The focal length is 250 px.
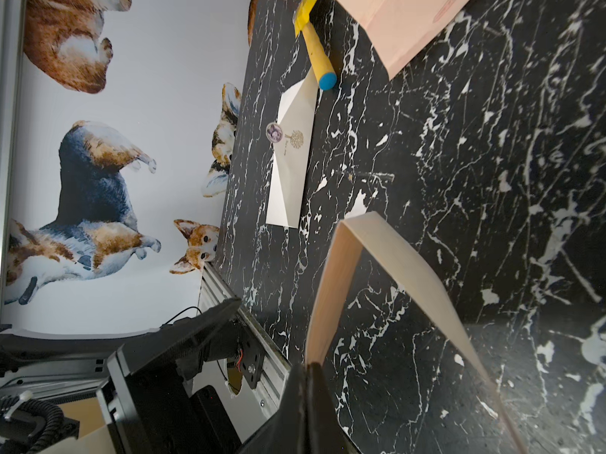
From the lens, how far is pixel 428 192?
0.223 m

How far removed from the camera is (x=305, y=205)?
0.376m

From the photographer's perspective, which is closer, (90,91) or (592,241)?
(592,241)

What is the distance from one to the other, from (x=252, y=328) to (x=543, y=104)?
46.9 centimetres

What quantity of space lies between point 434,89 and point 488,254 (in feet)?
0.474

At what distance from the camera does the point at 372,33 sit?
29.8cm

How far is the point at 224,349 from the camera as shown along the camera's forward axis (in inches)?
17.85

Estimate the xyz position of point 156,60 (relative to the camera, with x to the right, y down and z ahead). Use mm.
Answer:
(-333, -354, 591)

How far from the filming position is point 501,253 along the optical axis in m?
0.175

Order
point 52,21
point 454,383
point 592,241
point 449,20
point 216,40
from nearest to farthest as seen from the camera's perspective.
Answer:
point 592,241
point 454,383
point 449,20
point 52,21
point 216,40

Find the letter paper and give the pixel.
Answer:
(349, 275)

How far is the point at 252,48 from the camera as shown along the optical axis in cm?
62.6

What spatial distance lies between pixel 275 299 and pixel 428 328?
0.260 m

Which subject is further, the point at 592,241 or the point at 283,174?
the point at 283,174

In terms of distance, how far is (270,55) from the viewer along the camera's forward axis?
0.537 meters

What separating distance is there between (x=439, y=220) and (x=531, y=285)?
7.4cm

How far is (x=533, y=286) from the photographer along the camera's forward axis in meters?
0.160

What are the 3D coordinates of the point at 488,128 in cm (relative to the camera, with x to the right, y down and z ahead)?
(14.1, -6.9, 19.0)
